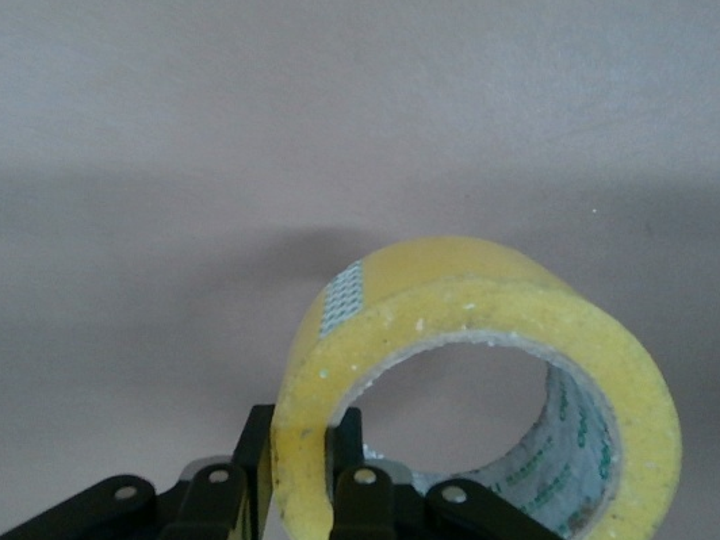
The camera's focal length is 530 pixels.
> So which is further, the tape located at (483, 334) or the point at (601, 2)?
point at (601, 2)
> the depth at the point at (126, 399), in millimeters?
276
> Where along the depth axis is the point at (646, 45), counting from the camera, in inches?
10.1
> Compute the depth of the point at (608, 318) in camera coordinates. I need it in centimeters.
13.2
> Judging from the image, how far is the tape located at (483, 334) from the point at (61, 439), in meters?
0.253
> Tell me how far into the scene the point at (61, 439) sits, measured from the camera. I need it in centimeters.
27.8
